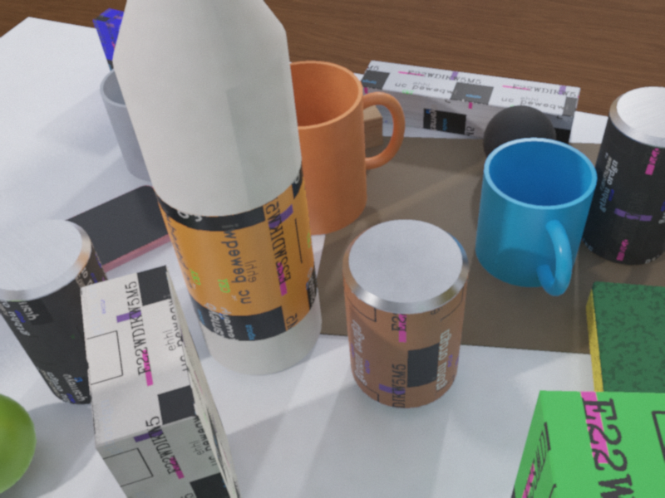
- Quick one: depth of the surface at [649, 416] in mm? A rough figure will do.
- 258 millimeters.
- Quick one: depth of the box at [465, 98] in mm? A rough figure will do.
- 642 millimeters.
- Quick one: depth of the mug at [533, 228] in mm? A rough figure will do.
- 491 millimeters.
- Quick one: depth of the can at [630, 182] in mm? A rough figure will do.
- 486 millimeters.
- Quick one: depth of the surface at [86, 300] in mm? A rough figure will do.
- 327 millimeters.
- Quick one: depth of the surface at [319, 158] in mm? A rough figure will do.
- 531 millimeters.
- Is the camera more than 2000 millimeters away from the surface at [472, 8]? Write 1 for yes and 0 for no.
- 1
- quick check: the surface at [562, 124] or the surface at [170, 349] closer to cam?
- The surface at [170, 349].
